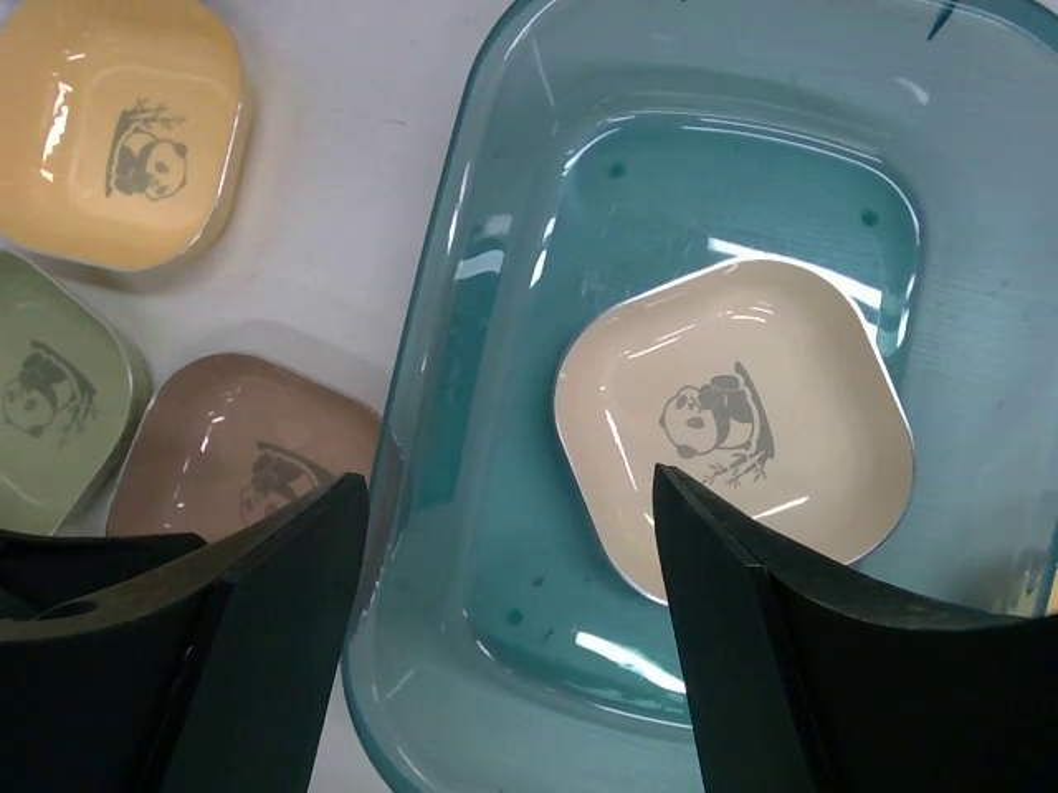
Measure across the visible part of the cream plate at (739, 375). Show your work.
Physical span ≈ 14.0 cm
Edges: (583, 492), (884, 373)
Span in the image = √((884 - 583)² + (492 - 373)²) = 324 px
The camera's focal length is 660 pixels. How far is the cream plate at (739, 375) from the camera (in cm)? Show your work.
Distance from the camera = focal length × physical span / span in the image = 660 × 14.0 / 324 = 28.5 cm
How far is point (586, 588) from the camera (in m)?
0.326
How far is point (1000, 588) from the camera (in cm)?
30.4
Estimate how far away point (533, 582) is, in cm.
32.9
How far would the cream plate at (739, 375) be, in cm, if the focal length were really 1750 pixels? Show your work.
Distance from the camera = focal length × physical span / span in the image = 1750 × 14.0 / 324 = 75.6 cm
